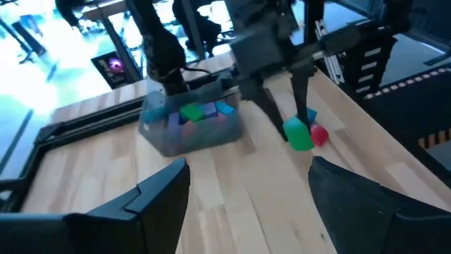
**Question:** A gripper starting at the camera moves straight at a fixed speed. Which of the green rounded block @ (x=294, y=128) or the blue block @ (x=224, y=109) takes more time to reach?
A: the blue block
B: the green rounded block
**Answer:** A

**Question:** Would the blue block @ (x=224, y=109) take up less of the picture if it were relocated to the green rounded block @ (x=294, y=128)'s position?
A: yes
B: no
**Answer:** B

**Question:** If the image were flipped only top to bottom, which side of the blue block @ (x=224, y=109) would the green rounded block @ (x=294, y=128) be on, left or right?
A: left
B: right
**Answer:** B

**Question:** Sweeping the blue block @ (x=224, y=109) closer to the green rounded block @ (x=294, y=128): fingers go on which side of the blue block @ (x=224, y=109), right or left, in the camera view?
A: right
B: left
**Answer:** B

